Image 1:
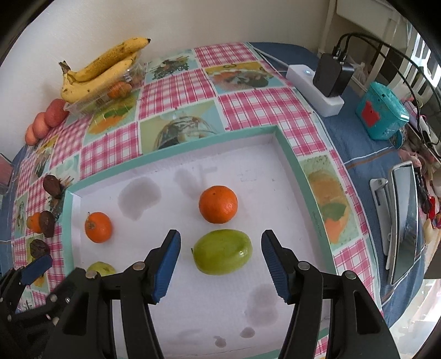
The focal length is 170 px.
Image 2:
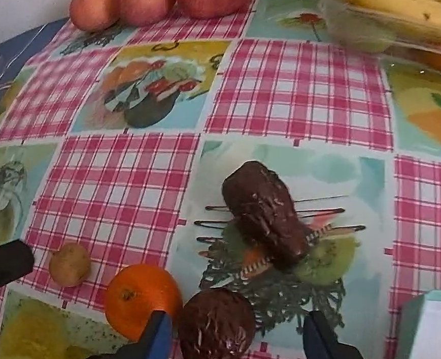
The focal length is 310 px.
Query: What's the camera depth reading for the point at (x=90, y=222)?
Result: The camera is 19.2 centimeters from the point at (x=90, y=222).
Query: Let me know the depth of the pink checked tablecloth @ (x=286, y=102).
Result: Depth: 20.7 centimeters.
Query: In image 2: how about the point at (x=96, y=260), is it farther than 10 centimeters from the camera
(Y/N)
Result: Y
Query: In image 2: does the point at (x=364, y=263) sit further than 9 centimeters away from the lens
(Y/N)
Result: Y
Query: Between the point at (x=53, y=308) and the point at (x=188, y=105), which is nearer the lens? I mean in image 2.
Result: The point at (x=53, y=308) is nearer.
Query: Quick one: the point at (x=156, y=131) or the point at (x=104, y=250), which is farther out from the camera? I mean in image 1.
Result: The point at (x=156, y=131) is deeper.
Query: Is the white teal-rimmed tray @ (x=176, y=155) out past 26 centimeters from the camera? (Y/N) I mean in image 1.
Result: N
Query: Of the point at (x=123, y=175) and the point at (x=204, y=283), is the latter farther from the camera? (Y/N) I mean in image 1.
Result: N
